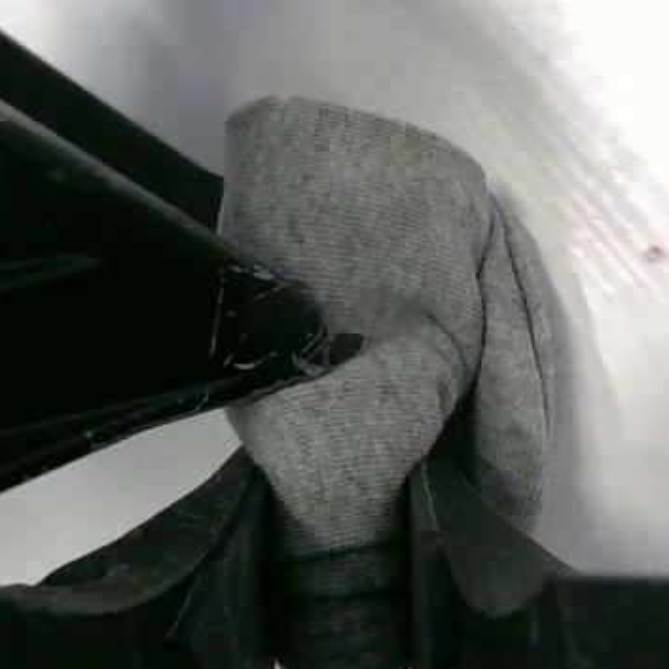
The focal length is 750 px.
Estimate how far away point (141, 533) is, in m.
0.09
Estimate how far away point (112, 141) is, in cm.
15.2
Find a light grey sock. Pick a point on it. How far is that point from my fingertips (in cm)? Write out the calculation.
Where the fingertips would meet: at (348, 437), depth ≈ 14.9 cm
Light grey sock: at (366, 207), depth ≈ 11.9 cm
Forward = object depth - fingertip depth = 11.9 - 14.9 = -3.0 cm
Right of the fingertips ≈ 0.4 cm
Down from the fingertips ≈ -4.0 cm
Total distance = √(forward² + right² + down²) = √((-3.0)² + 0.4² + (-4.0)²) = 5.0 cm
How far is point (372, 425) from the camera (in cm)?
11.4
